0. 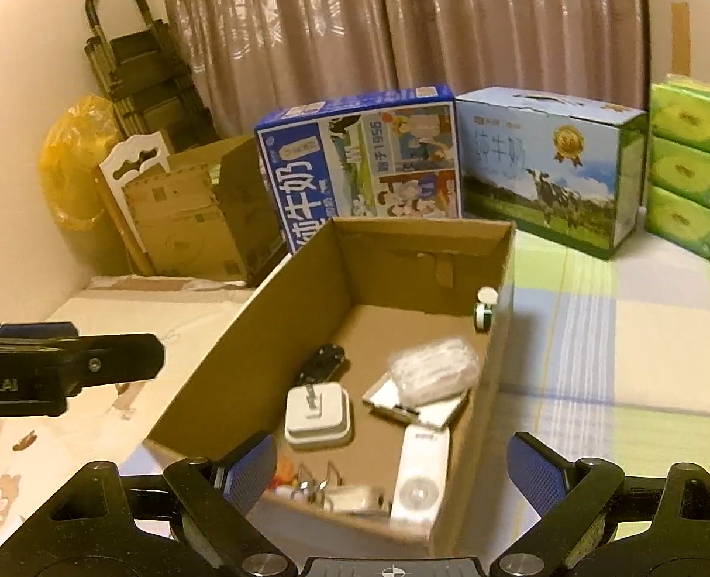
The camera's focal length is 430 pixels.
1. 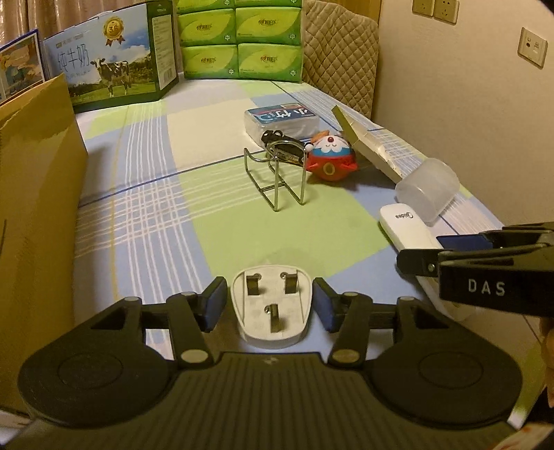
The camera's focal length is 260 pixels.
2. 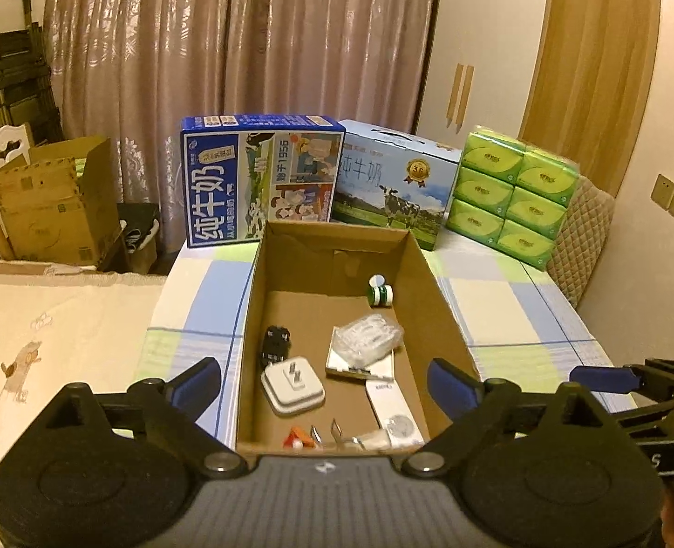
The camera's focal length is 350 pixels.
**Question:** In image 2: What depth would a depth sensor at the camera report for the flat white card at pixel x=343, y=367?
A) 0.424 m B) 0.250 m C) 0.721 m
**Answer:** A)

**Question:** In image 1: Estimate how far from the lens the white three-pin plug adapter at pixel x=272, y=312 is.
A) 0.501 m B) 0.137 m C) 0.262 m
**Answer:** B)

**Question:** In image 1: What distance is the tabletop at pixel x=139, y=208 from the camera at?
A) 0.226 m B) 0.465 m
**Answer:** A)

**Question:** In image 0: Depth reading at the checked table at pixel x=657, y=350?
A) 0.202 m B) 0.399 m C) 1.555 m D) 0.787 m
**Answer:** B)

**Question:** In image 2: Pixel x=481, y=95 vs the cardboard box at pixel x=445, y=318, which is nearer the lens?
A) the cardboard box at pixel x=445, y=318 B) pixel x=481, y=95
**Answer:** A)

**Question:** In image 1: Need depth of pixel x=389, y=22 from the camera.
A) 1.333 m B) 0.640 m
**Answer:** B)

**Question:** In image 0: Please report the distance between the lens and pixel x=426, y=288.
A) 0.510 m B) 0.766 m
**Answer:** A)

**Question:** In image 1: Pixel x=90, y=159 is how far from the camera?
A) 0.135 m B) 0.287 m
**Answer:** B)

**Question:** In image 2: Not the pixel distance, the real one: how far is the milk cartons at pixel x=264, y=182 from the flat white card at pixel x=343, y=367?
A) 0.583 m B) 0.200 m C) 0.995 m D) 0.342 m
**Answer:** D)

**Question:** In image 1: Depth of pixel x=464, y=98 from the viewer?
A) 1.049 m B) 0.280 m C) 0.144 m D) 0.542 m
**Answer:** D)

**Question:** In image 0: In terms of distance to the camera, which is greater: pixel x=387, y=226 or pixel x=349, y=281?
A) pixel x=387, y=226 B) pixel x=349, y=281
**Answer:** B)

